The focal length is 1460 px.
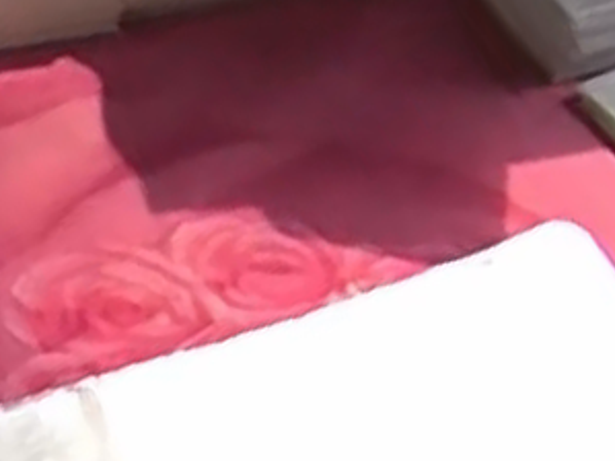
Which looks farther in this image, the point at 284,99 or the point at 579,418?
the point at 284,99

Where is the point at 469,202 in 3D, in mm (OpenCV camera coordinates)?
(50, -9, 471)

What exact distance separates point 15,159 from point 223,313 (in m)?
0.083

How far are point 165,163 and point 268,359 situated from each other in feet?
0.258

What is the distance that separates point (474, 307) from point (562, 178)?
6.7 cm

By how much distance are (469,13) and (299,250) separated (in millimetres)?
131

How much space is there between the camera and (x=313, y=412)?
0.411 meters

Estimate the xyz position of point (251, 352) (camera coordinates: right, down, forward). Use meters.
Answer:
(-0.016, 0.035, 0.420)

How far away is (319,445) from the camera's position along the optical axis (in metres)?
0.406

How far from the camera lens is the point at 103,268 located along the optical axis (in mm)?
429

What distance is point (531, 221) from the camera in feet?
1.542

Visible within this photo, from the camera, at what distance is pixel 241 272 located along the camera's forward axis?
1.438 ft

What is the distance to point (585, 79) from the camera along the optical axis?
513 mm

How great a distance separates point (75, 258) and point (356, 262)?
0.281ft

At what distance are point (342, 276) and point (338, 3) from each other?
12.3 centimetres

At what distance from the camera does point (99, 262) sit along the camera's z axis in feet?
1.413

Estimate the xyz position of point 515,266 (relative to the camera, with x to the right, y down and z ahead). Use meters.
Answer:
(0.062, 0.011, 0.455)

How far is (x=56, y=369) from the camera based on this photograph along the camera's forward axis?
0.405 meters

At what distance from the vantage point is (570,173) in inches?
19.18
